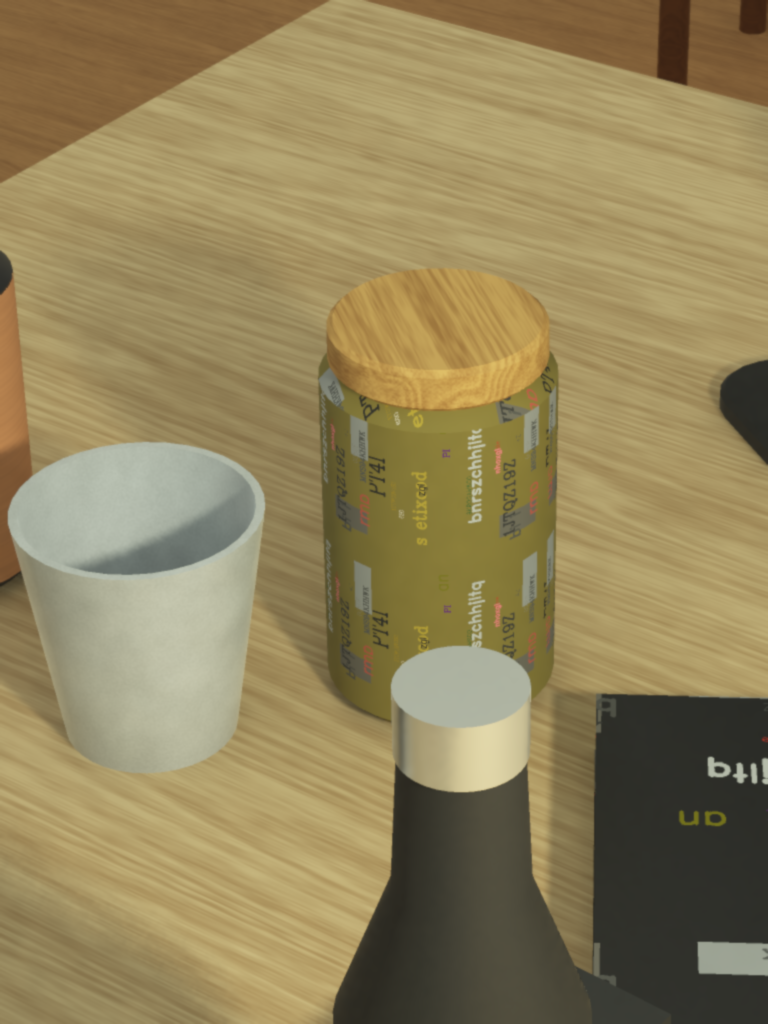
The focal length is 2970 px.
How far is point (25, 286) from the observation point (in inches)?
50.52

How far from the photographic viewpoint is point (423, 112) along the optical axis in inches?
56.13

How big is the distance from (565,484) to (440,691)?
510 mm

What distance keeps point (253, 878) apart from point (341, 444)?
14.2 cm

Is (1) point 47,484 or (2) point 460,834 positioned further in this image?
(1) point 47,484

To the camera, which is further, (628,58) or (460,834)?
(628,58)

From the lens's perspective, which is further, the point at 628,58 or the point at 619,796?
the point at 628,58

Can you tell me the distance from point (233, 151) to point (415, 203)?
102 mm

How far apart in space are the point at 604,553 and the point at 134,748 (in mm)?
210

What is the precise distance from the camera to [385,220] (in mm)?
1330

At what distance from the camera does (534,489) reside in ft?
3.17

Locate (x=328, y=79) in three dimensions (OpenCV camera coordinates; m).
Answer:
(-0.027, -0.213, 1.460)

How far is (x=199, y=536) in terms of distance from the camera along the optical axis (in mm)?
1011

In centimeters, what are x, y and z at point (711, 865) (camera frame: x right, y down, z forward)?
(10.0, 10.8, 90.8)

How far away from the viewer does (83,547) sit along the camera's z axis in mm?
1009

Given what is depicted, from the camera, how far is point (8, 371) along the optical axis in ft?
3.43

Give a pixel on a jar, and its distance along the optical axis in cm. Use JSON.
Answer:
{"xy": [437, 476], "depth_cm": 94.7}

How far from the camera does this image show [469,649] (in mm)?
648
